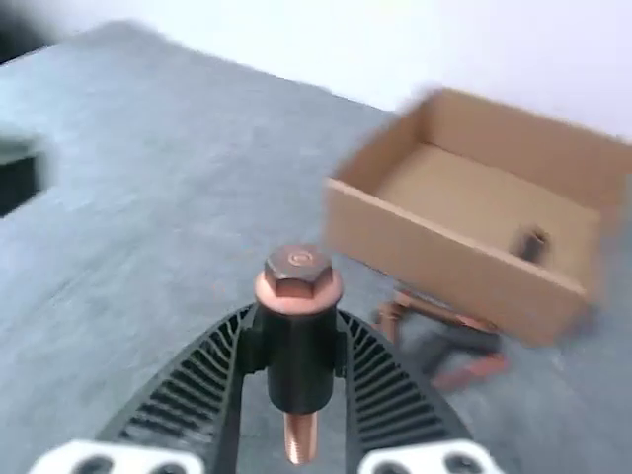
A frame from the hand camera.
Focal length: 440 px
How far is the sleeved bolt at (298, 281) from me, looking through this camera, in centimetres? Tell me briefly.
Estimated at 11.0cm.
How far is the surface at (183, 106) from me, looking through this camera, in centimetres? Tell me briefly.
Estimated at 52.6cm.
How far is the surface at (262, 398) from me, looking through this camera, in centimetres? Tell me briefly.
Estimated at 28.3cm.
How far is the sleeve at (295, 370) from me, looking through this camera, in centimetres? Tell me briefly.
Estimated at 12.1cm.
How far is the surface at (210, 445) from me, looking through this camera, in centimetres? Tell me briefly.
Estimated at 7.9cm.
